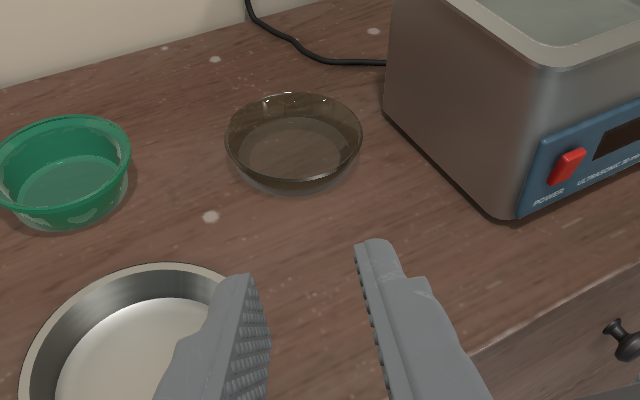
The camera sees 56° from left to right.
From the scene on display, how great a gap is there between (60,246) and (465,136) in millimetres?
290

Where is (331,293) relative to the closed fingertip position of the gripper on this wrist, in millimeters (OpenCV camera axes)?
(10, 32, 201)

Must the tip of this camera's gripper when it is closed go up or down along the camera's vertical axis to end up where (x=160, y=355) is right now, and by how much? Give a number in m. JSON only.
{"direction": "down", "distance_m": 0.063}

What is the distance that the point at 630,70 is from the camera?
364 millimetres

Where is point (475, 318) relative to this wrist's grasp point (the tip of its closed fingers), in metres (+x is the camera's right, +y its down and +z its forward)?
(0.100, 0.045, 0.188)

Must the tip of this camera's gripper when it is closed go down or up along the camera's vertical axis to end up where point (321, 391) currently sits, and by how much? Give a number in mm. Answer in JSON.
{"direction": "down", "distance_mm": 80}

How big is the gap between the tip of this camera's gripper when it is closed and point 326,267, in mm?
217

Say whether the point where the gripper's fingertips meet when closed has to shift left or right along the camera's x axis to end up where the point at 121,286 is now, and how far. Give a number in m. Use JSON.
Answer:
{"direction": "left", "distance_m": 0.119}

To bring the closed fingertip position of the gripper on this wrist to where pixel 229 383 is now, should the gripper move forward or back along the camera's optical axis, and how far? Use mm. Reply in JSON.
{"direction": "back", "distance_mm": 62}

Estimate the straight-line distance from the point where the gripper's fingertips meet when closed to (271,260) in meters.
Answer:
0.222

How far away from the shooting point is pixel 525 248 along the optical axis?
410 mm

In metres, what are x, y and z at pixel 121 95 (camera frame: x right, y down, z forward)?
(-0.177, -0.093, 0.532)

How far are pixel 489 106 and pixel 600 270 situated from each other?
0.134 meters

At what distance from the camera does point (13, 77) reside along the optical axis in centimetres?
55.7

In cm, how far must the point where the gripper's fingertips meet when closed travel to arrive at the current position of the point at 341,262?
22.0

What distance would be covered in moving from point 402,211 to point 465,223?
45 mm

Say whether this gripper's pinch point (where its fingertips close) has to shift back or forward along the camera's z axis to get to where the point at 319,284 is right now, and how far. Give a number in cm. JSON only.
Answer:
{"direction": "forward", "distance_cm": 20.6}

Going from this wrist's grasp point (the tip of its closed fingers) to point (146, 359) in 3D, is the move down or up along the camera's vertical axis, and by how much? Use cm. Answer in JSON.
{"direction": "down", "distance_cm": 6.5}

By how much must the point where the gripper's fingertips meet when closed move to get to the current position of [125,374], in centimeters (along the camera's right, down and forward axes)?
(-11.0, 7.2, 16.0)

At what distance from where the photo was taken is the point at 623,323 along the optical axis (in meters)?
0.547
